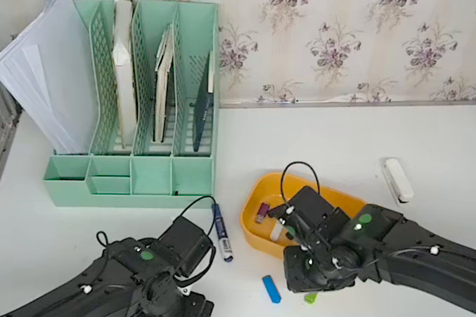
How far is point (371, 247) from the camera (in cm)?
57.6
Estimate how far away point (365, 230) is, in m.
0.596
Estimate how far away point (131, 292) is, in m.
0.570
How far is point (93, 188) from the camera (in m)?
1.029
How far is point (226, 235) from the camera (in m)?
0.993
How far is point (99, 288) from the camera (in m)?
0.540
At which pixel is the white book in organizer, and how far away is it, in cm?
(127, 128), 107.5 cm
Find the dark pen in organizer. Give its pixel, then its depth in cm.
(196, 139), 112.2 cm
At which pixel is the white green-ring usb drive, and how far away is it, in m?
(238, 313), 0.907 m
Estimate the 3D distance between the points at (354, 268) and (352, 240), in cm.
3.3
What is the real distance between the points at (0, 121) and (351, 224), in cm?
96.1
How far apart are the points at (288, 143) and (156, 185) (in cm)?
39.9
